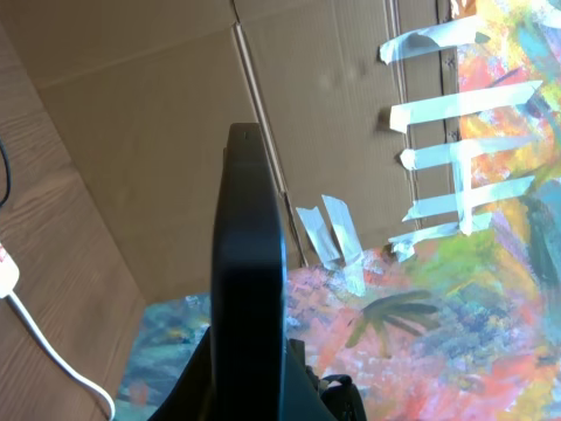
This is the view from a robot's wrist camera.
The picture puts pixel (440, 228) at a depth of 103.2 cm.
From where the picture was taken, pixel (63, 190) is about 77.8 cm away.
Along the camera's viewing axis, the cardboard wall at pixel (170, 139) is 84.9 cm out.
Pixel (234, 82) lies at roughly 81.0 cm from the camera.
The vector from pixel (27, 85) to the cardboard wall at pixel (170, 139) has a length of 30.8 cm.
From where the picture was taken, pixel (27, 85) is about 74.4 cm away.
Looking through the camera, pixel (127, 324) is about 90.3 cm away.
